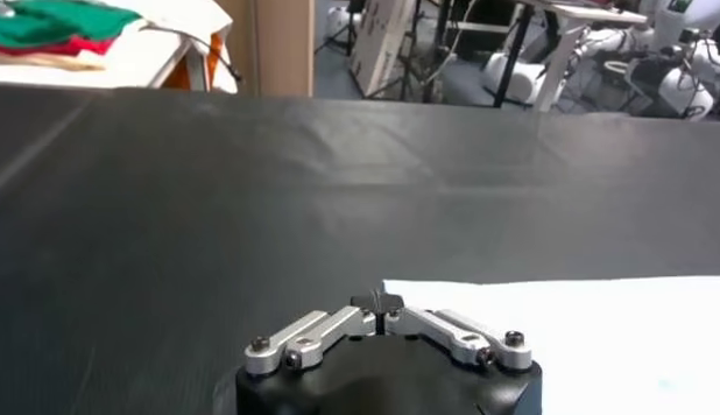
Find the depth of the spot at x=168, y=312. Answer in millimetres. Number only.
225
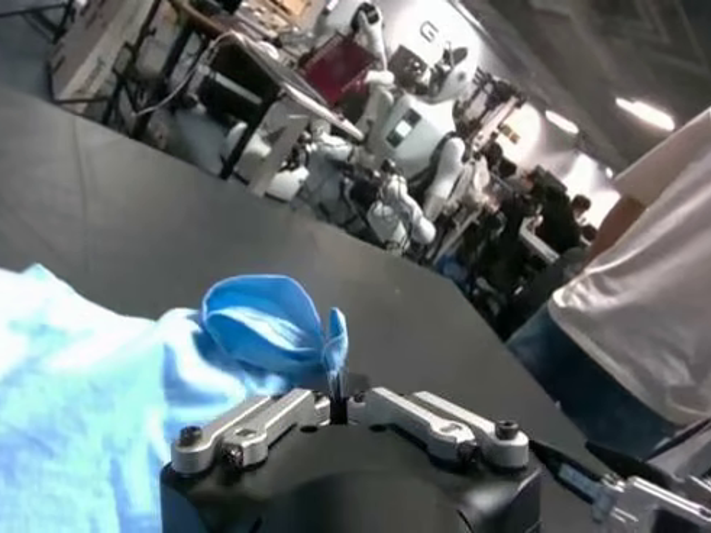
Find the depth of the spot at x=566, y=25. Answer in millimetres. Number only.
5792
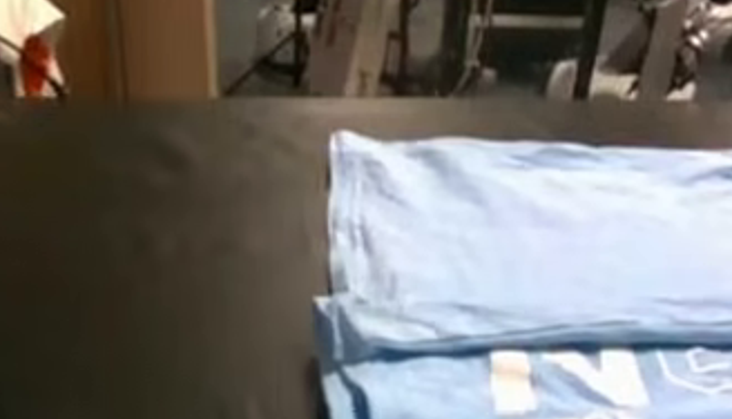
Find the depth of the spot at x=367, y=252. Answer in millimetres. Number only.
362
